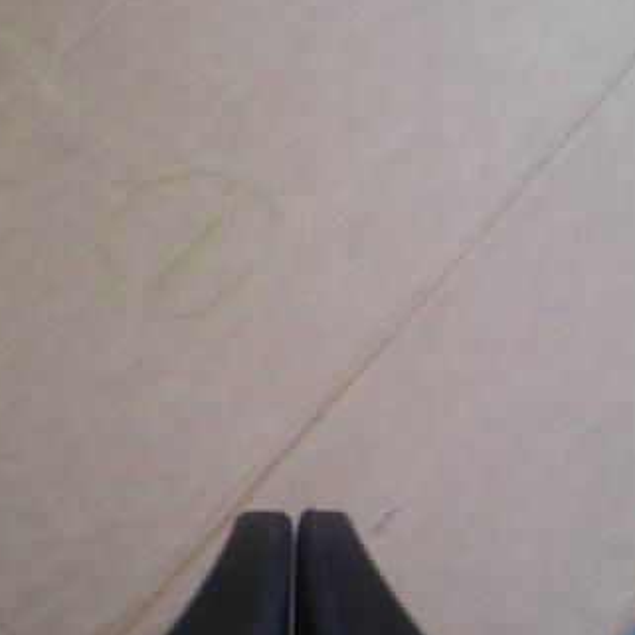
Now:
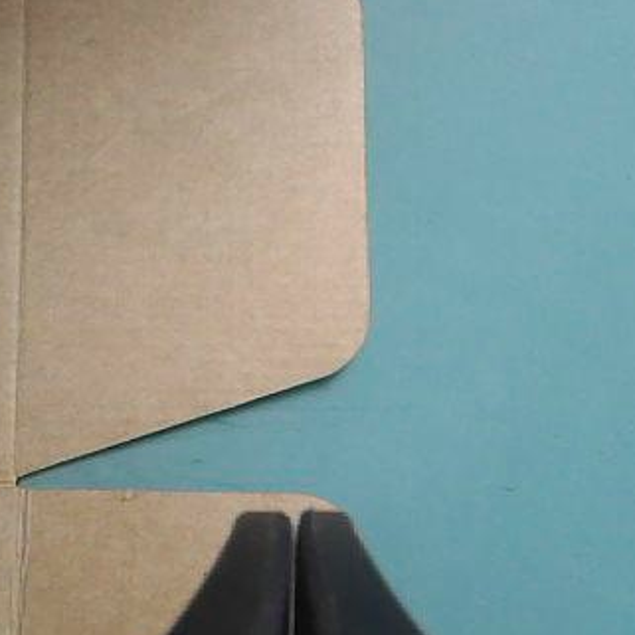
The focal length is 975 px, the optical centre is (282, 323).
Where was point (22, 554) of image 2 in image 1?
out of view
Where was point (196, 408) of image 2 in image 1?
out of view
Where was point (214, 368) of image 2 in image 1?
out of view
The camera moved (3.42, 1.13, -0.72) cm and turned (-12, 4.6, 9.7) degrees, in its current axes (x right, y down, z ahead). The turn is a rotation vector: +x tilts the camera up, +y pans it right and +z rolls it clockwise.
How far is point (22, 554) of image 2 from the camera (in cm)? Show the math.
Same point in image 1: out of view, so can't triangulate
Depth by eye ≈ 25.8 cm
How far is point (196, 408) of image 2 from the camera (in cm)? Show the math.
Same point in image 1: out of view, so can't triangulate
Depth by eye ≈ 27.6 cm
